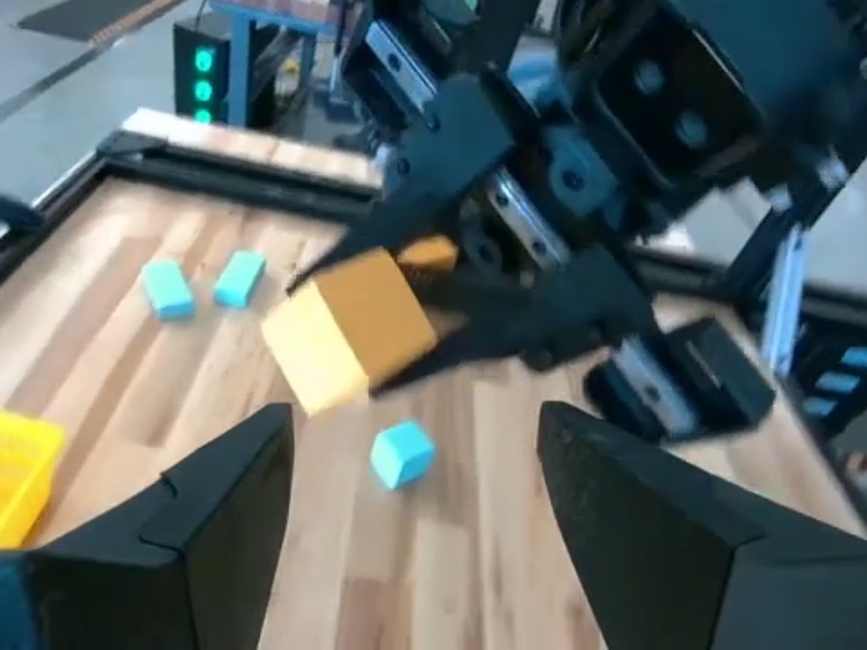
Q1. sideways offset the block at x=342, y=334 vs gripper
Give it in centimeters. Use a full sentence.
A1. Lining my fingers up with the block at x=342, y=334 takes a sideways move of 1.7 centimetres left.

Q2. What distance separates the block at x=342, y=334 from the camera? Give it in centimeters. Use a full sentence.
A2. The z-distance from the camera to the block at x=342, y=334 is 14.1 centimetres.

